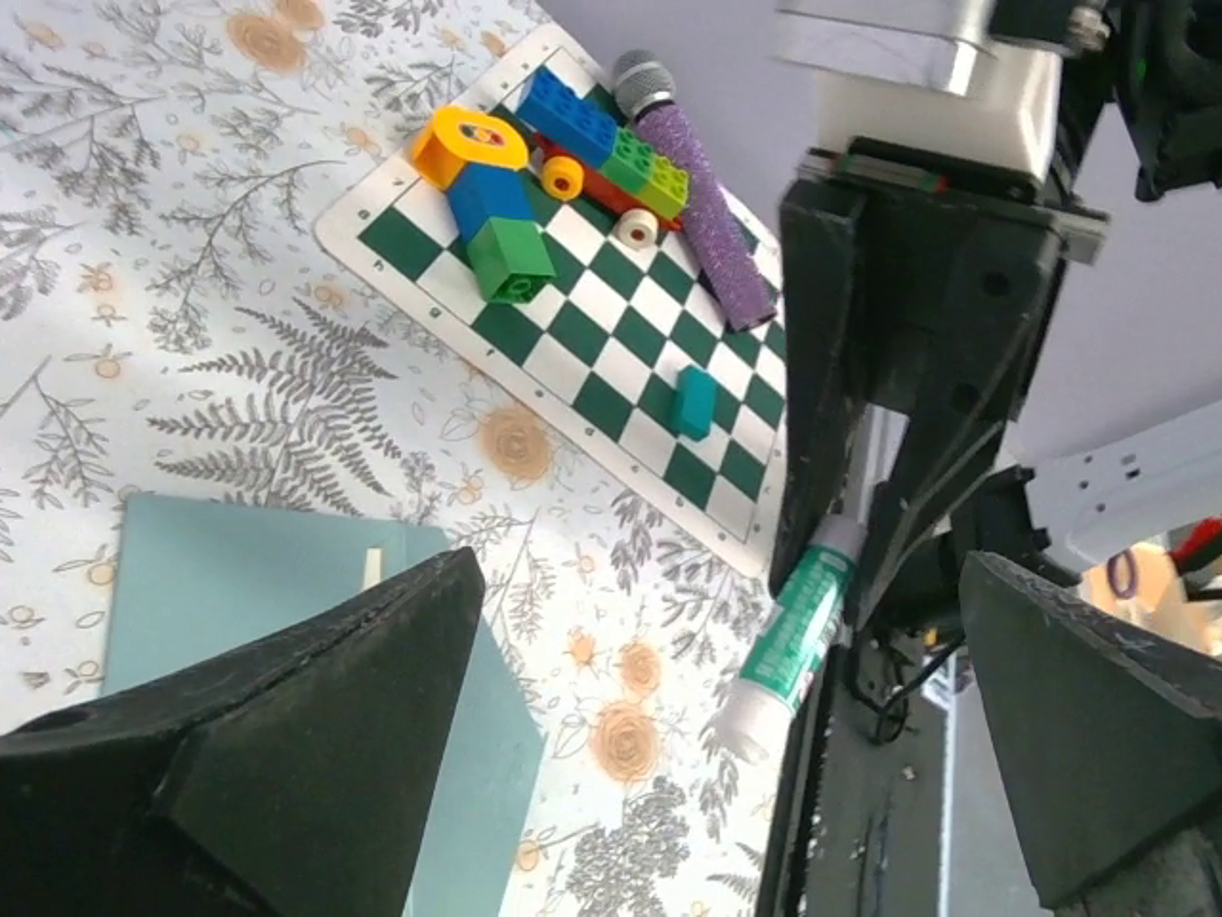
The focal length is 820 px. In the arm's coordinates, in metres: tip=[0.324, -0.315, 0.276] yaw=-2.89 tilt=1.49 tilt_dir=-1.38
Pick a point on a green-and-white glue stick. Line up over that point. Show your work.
Green-and-white glue stick: at (787, 650)
Where the gripper would land: (296, 808)
Gap right in the picture ≈ 0.068 m
Gap up in the picture ≈ 0.020 m
Picture right, in the arm's axes = (cos(yaw), sin(yaw)) = (cos(-2.89), sin(-2.89)) = (-0.969, -0.249)
Picture up, in the arm's axes = (-sin(yaw), cos(yaw)) = (0.249, -0.969)
Move = gap right × picture right + gap up × picture up = 0.068 × (-0.969, -0.249) + 0.020 × (0.249, -0.969) = (-0.061, -0.036) m
Goal = tip + move = (0.324, -0.315) + (-0.061, -0.036) = (0.263, -0.351) m
Distance to move = √((-0.061)² + (-0.036)²) = 0.071 m
Lined up to begin with (within 0.02 m)? 0.071 ≥ 0.02, so no
